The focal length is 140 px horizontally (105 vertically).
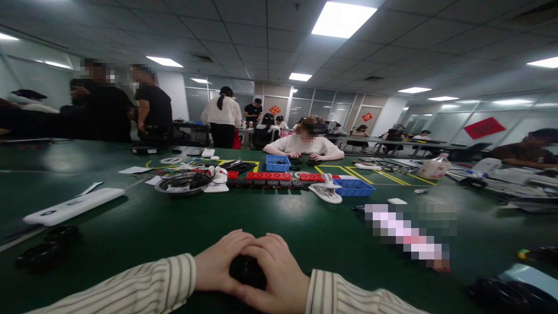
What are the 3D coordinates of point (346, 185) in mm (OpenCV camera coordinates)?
(312, 161, 613)

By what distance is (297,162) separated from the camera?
90.1 centimetres

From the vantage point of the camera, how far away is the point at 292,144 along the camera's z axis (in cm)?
117.1

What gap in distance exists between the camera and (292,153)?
95.9cm

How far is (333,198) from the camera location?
19.89 inches

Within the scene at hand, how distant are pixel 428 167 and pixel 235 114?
2111 millimetres

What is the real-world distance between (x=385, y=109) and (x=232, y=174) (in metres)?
7.958

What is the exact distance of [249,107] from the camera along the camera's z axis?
3.515 m

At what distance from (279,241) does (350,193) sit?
40.9 centimetres

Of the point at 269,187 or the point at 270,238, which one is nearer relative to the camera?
the point at 270,238

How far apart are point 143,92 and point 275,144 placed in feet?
5.628

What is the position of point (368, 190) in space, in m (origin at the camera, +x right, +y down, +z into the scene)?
(0.363, 0.166, 0.539)

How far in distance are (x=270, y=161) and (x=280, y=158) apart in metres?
0.074

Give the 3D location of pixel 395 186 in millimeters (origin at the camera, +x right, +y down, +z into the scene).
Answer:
(598, 186, 685)

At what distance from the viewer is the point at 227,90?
188.3 cm

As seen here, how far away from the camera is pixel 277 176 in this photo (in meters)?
0.593

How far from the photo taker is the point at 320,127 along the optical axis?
948 mm

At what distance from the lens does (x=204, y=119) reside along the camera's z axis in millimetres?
2046

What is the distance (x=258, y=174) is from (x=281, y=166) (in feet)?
0.543
